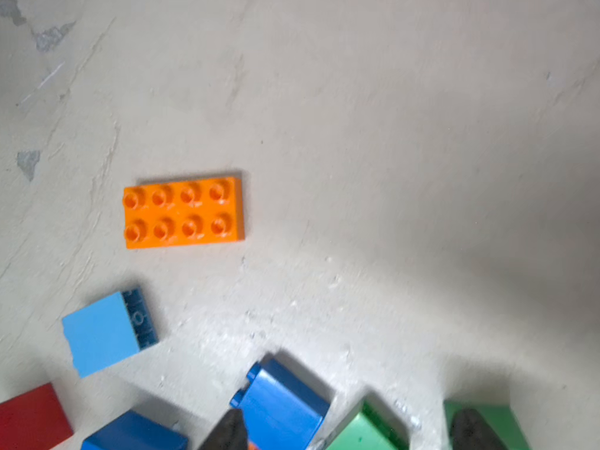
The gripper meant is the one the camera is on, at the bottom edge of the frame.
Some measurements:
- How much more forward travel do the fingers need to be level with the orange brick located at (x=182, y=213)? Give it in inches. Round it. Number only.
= 5
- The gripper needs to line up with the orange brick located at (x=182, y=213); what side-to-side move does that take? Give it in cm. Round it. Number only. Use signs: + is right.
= -9
